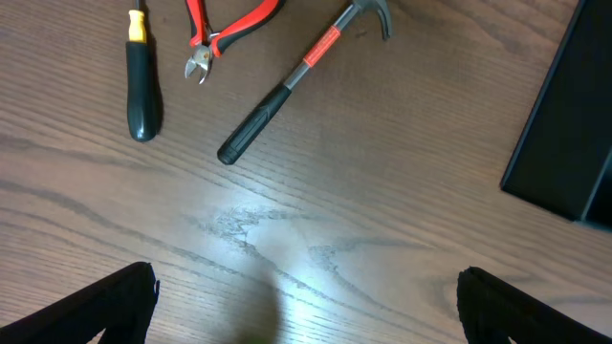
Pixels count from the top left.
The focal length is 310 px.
- Relative to the hammer at (x=243, y=137), which way is the screwdriver at (x=143, y=110) in the photo: right or left?
- Left
- Is the gripper's fingertip position past the screwdriver at (x=143, y=110) after moving 100 mm forward?
- No
